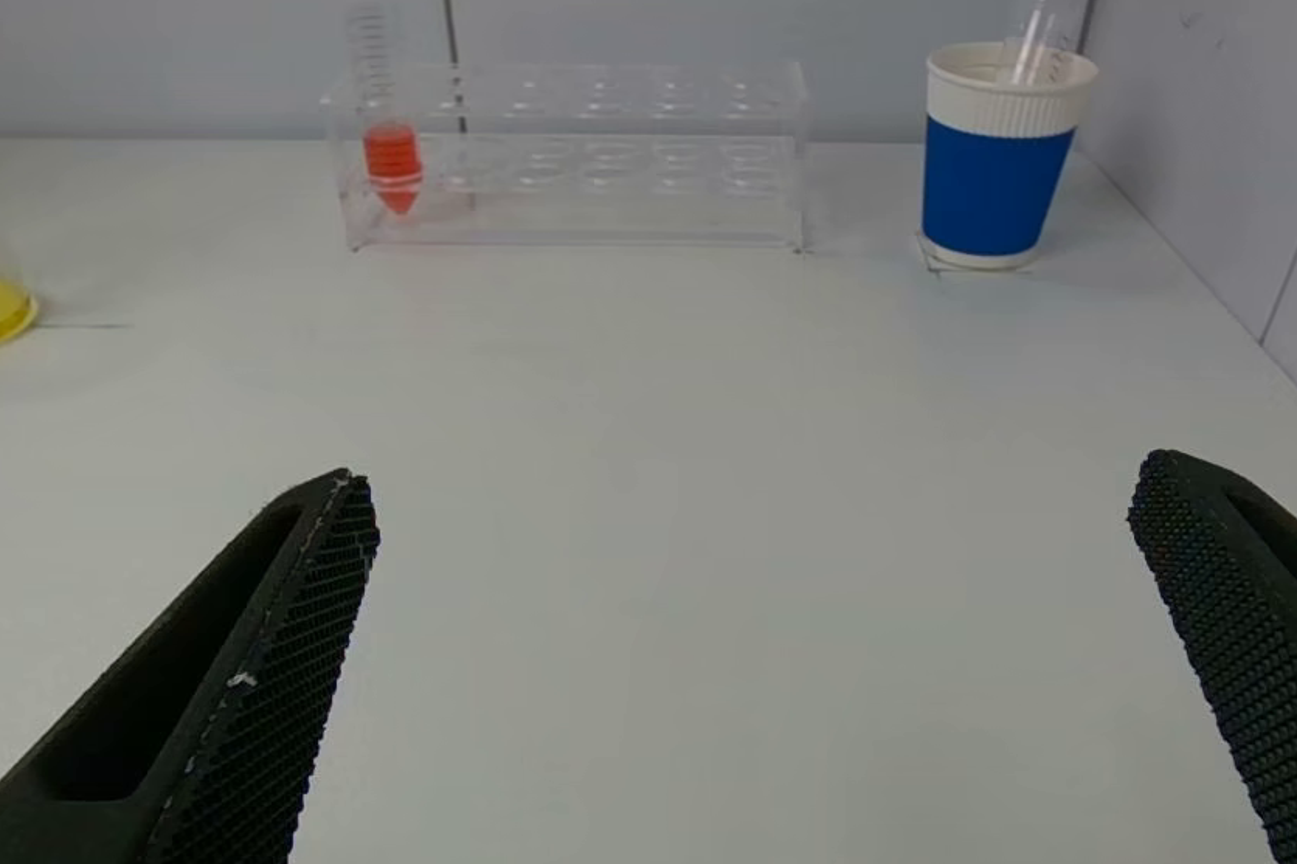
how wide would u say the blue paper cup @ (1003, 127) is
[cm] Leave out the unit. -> 6.4
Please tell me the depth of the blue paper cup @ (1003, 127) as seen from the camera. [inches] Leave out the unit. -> 17.8
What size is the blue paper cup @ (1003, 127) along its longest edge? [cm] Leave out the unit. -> 11.1
